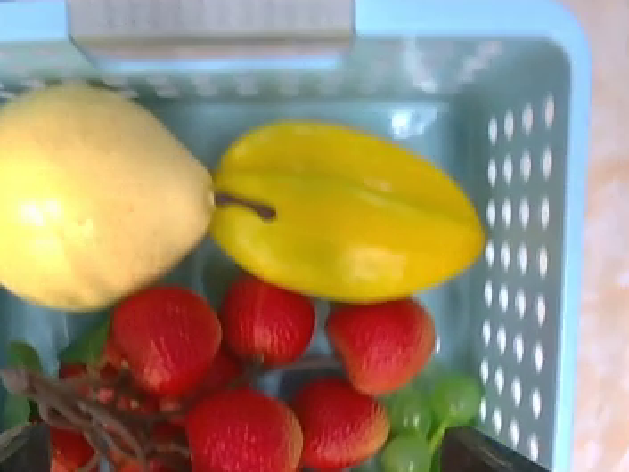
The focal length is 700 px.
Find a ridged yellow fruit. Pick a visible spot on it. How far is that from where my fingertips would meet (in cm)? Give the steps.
Where the fingertips would meet: pixel (245, 426), depth ≈ 14.9 cm
Ridged yellow fruit: pixel (337, 214), depth ≈ 23.0 cm
Forward = object depth − fingertip depth = 23.0 − 14.9 = 8.1 cm
Right of the fingertips ≈ 2.8 cm
Down from the fingertips ≈ -5.9 cm
Total distance = √(forward² + right² + down²) = √(8.1² + 2.8² + (-5.9)²) = 10.4 cm
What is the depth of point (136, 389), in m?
0.236
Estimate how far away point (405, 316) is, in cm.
25.4
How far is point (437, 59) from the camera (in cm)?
21.4
